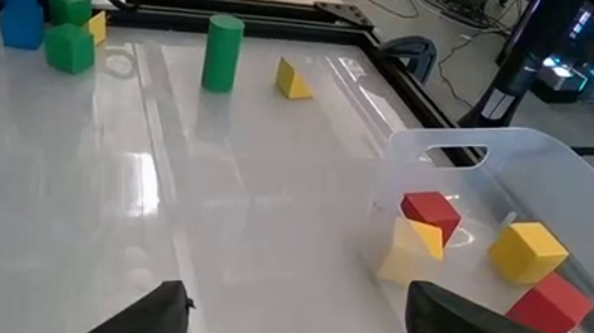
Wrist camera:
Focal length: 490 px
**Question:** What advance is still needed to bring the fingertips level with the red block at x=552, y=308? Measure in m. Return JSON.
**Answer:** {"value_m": 0.160}

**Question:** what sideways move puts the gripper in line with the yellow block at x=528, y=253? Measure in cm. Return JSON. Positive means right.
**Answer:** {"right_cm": 17.9}

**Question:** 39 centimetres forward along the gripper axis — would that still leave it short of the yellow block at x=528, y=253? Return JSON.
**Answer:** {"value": false}

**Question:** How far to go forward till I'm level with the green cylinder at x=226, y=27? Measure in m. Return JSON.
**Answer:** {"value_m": 0.367}

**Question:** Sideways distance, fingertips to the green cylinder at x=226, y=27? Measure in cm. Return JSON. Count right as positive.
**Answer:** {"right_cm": -2.7}

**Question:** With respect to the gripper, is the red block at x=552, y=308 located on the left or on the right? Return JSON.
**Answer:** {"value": "right"}

